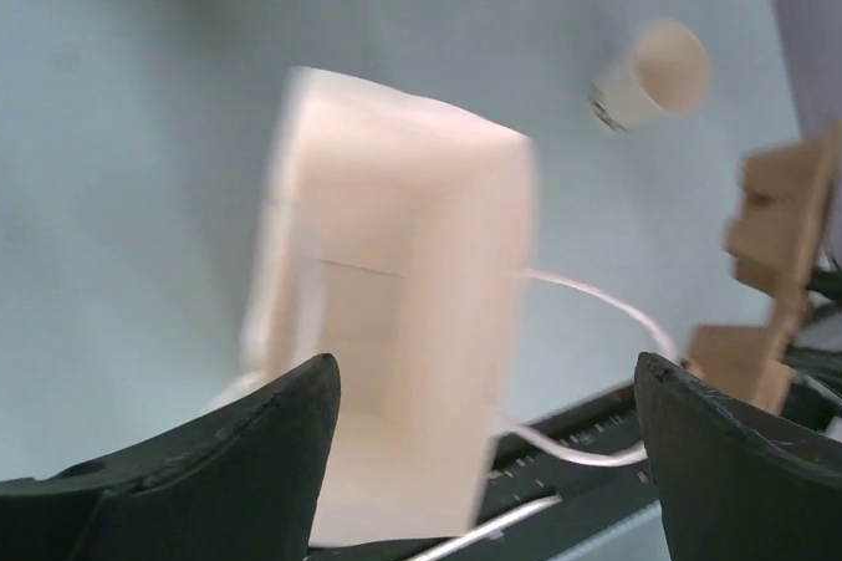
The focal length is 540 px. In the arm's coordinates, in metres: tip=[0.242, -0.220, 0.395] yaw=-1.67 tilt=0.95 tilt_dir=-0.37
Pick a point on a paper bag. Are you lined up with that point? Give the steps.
Paper bag: at (396, 235)
Going straight down, the gripper lands at: (351, 329)
Offset right in the picture ≈ 0.042 m
Offset up in the picture ≈ 0.091 m
Picture right, in the arm's axes = (cos(yaw), sin(yaw)) = (cos(-1.67), sin(-1.67)) = (-0.099, -0.995)
Picture up, in the arm's axes = (-sin(yaw), cos(yaw)) = (0.995, -0.099)
Move = offset right × picture right + offset up × picture up = 0.042 × (-0.099, -0.995) + 0.091 × (0.995, -0.099) = (0.086, -0.051) m
New position = tip + move = (0.242, -0.220) + (0.086, -0.051) = (0.328, -0.271) m
Distance to move = √(0.086² + (-0.051)²) = 0.100 m
Lined up (within 0.02 m)? 0.100 ≥ 0.02, so no
